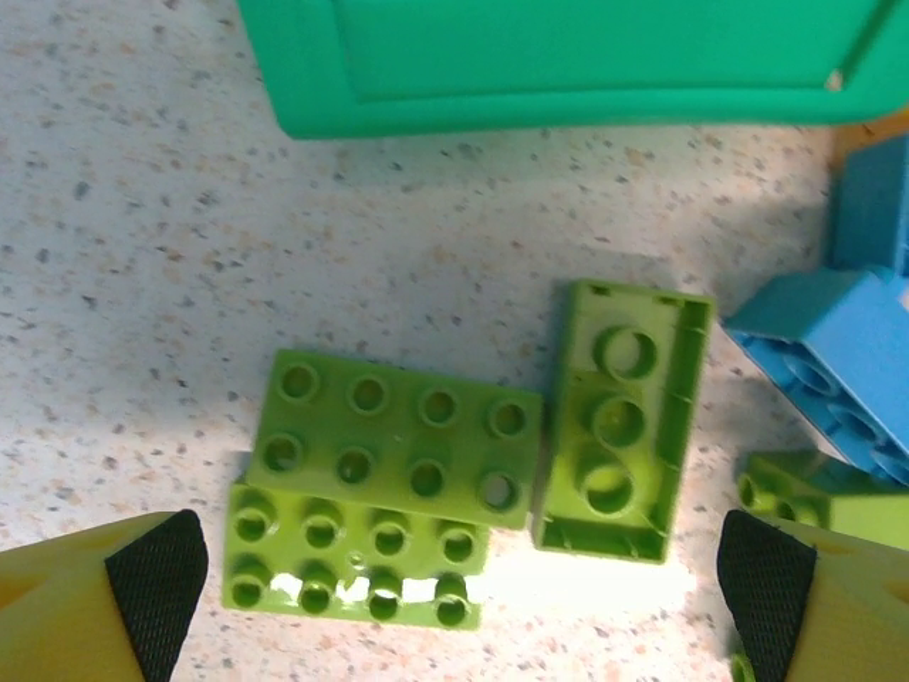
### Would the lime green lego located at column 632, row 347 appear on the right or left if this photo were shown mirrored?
Left.

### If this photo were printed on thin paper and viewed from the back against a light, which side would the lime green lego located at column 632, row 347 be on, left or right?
Left.

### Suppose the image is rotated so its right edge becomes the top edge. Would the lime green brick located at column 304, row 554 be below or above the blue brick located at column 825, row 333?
Below.

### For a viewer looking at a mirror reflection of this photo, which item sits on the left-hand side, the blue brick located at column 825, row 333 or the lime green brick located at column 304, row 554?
The blue brick.

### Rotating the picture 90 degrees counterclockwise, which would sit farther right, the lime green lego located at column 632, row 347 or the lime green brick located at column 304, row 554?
The lime green brick.

